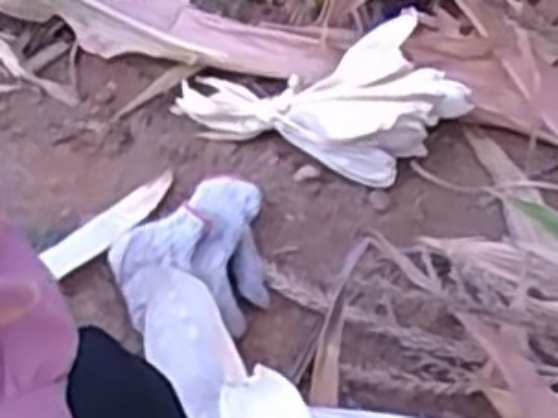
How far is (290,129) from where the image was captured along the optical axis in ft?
3.305

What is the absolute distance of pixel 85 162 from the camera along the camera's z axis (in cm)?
105.9

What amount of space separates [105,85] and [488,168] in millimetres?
389

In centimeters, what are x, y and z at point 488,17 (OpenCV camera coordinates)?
(20.8, -19.0, 107.9)

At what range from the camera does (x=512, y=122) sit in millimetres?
1025

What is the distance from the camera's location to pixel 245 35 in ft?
3.567

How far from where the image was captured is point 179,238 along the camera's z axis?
2.972ft

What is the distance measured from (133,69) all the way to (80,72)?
5.4cm

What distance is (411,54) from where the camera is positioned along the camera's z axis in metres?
1.012

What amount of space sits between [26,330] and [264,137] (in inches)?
28.49

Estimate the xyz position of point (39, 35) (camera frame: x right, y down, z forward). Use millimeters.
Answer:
(-241, -175, 1130)

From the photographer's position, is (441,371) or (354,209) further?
(354,209)

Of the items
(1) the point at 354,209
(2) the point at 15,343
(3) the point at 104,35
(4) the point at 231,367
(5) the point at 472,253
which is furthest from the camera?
(3) the point at 104,35

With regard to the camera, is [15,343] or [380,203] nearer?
[15,343]

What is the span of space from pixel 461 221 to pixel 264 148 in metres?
0.200

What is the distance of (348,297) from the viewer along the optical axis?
0.863 m

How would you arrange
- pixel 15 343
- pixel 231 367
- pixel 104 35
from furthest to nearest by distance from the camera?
pixel 104 35, pixel 231 367, pixel 15 343

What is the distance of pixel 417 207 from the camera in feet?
3.251

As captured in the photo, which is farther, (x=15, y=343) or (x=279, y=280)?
(x=279, y=280)

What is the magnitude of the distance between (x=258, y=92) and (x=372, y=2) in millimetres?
169

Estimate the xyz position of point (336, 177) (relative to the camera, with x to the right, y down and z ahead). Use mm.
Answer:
(52, -29, 1004)

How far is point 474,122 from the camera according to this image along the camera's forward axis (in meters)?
1.051

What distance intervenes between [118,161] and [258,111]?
0.478 feet
